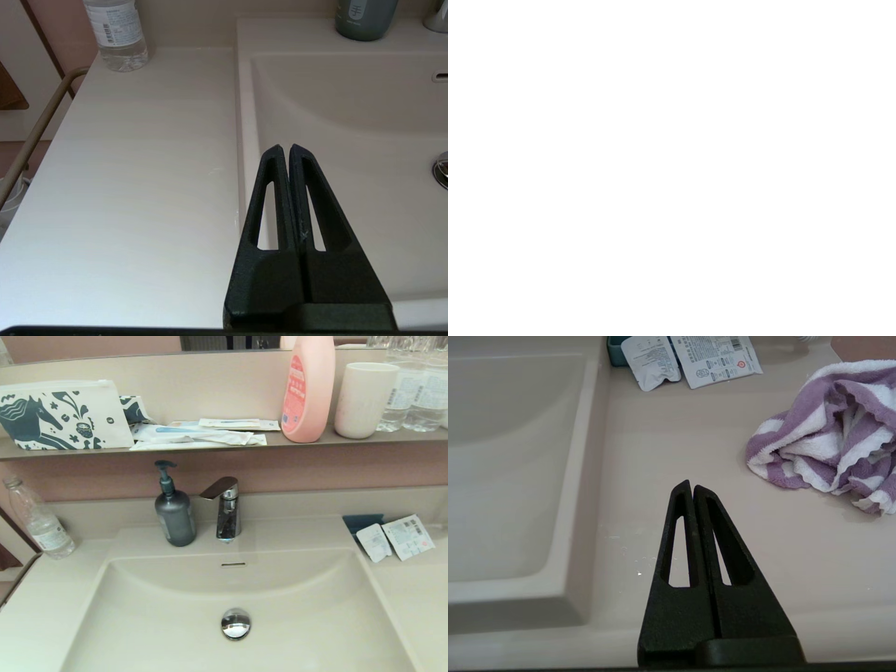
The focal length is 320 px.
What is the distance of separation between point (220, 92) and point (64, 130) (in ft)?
0.676

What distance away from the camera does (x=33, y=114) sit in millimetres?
658

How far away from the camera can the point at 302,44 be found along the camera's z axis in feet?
1.393

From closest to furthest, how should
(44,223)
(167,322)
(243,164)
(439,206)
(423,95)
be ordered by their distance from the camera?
(167,322) → (243,164) → (44,223) → (439,206) → (423,95)

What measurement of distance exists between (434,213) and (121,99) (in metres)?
0.445

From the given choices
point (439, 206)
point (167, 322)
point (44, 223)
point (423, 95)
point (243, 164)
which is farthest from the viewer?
point (423, 95)

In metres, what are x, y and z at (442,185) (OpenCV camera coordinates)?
(0.303, 0.025, 0.402)

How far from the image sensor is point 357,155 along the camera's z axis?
17.37 inches

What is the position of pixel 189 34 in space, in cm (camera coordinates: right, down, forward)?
(-5.5, -21.6, 51.8)

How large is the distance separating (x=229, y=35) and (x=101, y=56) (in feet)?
0.671

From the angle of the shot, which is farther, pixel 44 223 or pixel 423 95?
pixel 423 95

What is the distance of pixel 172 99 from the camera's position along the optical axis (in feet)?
1.464

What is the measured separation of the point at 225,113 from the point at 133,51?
6.72 inches

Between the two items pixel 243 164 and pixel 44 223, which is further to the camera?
pixel 44 223

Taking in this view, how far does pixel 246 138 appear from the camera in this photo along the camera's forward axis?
0.304 meters

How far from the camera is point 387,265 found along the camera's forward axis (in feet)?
1.096

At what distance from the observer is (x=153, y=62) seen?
1.675 ft

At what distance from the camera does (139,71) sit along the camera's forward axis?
0.495 metres

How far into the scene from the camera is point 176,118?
1.379 ft

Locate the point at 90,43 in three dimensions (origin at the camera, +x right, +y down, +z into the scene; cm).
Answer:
(-22.1, -20.9, 55.3)

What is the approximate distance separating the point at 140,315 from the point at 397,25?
1.671 ft

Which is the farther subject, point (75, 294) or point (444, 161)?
point (444, 161)

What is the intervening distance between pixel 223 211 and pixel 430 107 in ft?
1.182
